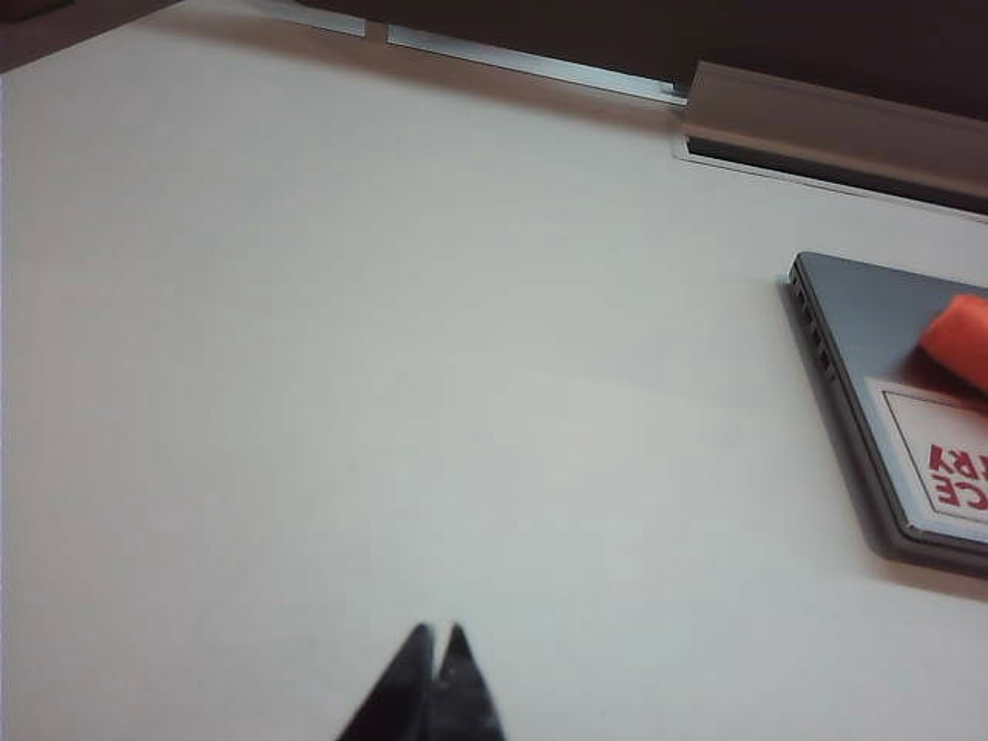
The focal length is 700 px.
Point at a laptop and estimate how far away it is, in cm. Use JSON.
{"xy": [914, 423], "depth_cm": 31.9}
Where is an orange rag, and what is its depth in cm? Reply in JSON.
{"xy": [954, 338], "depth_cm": 33.4}
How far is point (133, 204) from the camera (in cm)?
39.8
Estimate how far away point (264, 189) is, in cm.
43.8
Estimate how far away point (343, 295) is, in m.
0.36
